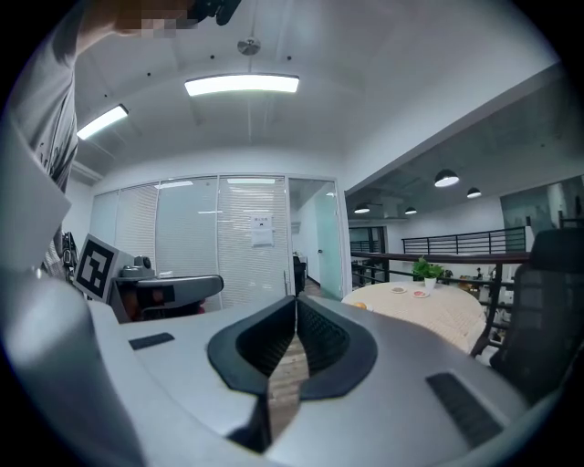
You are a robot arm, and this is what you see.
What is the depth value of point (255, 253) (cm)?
201.6 cm
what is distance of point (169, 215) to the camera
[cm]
173.8 cm
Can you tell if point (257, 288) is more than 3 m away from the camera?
no
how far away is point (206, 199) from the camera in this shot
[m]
1.914 m
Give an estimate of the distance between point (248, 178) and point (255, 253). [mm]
1216 mm
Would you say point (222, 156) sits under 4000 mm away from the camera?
yes
